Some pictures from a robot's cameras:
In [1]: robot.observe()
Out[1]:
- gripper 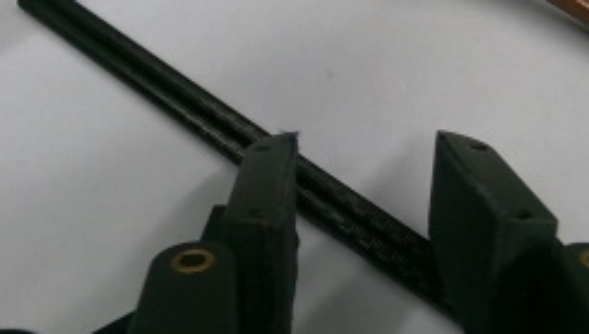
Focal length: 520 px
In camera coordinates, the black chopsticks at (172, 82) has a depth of 12.2 cm.
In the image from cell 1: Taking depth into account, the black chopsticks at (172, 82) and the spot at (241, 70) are 1.7 cm apart.
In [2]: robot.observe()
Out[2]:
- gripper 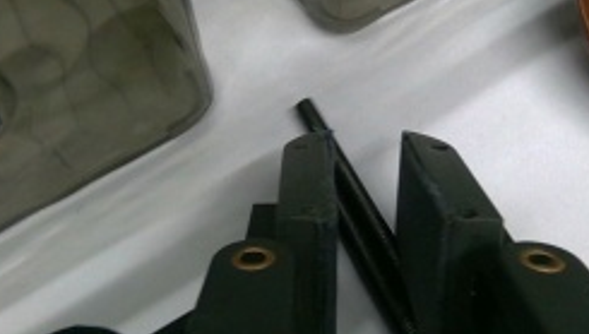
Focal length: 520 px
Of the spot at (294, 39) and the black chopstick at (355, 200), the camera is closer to the black chopstick at (355, 200).
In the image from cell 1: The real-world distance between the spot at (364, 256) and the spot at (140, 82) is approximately 6.5 cm.
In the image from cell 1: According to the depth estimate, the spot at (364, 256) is 10.7 cm from the camera.
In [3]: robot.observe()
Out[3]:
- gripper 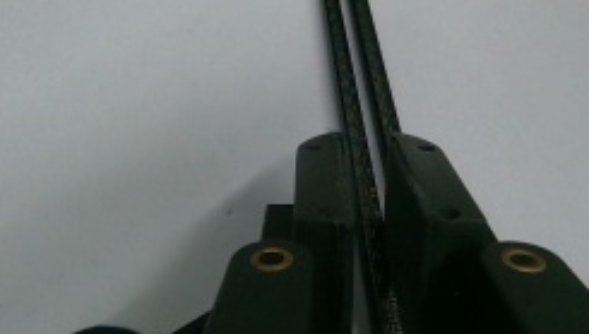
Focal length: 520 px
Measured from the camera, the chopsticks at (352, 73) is 13.1 cm away.
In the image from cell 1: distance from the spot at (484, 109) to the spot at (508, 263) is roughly 6.3 cm
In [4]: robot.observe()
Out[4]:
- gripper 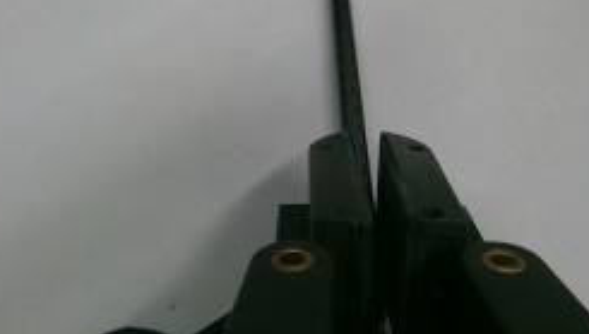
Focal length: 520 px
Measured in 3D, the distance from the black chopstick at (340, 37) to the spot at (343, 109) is 2.2 cm.
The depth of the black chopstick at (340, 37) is 13.3 cm.
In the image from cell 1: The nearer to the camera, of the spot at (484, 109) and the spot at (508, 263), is the spot at (508, 263).
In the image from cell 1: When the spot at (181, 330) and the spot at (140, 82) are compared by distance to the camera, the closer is the spot at (181, 330).
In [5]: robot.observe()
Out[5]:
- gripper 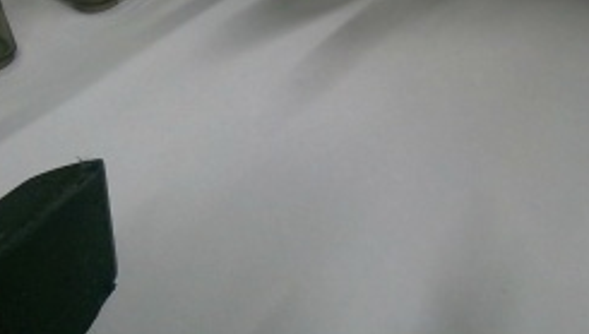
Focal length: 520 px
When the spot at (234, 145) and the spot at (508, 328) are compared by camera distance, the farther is the spot at (234, 145).
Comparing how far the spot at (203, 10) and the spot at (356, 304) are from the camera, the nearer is the spot at (356, 304).
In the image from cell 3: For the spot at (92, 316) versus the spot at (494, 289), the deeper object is the spot at (92, 316).
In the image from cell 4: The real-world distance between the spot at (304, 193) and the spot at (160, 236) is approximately 3.1 cm.
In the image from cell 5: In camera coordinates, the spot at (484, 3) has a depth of 24.5 cm.
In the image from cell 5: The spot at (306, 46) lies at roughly 21.4 cm from the camera.
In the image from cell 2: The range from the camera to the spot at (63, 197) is 11.7 cm.
